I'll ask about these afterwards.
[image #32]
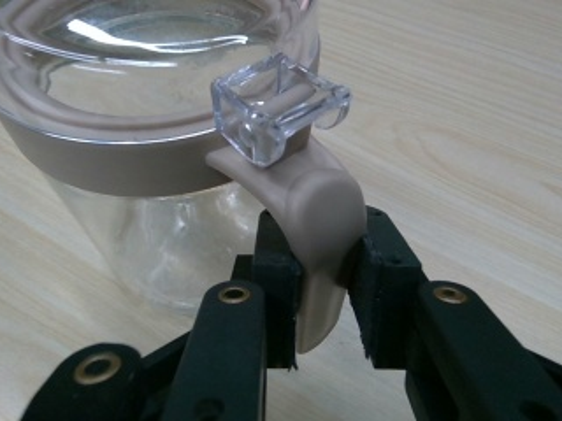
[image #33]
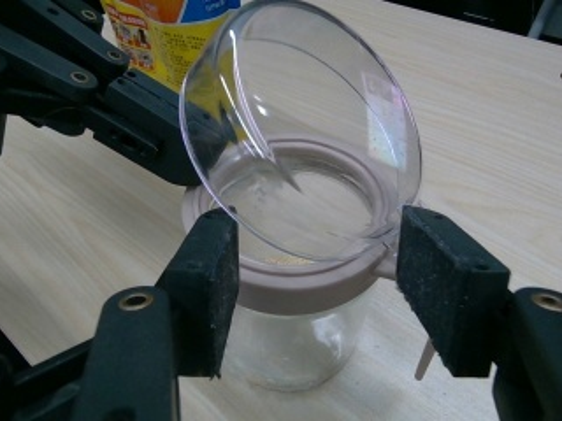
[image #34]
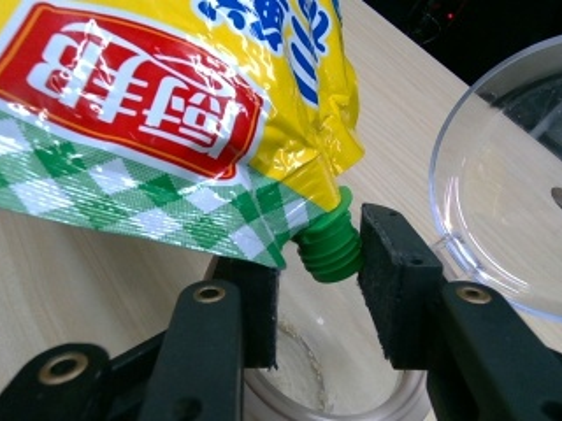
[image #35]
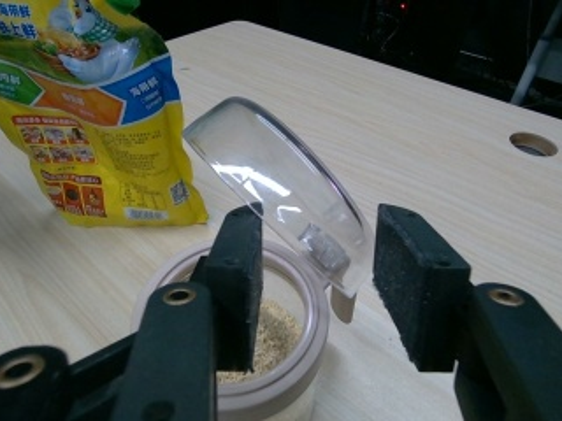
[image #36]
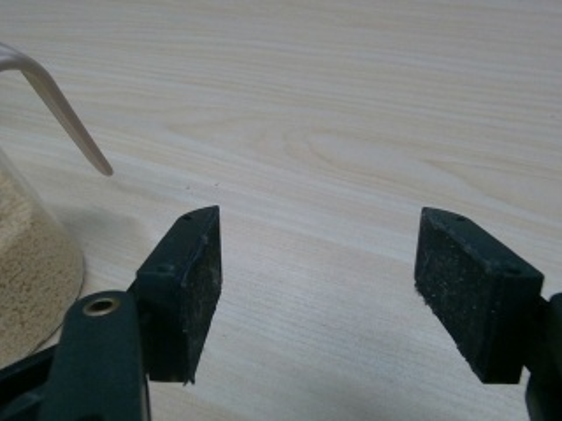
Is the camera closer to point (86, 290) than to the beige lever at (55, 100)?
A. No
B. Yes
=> A
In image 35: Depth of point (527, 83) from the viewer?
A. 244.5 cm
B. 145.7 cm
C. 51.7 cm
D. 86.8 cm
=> B
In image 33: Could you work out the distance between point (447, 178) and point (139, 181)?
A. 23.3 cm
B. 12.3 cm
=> A
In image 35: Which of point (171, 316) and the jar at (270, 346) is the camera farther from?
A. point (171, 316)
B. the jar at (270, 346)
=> B
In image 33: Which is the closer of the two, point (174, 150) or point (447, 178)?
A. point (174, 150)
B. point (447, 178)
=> A
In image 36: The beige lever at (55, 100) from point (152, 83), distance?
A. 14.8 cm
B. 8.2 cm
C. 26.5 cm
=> A
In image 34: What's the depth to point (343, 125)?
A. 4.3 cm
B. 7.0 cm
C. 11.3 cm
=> C
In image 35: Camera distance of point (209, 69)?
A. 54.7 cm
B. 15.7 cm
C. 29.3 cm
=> A
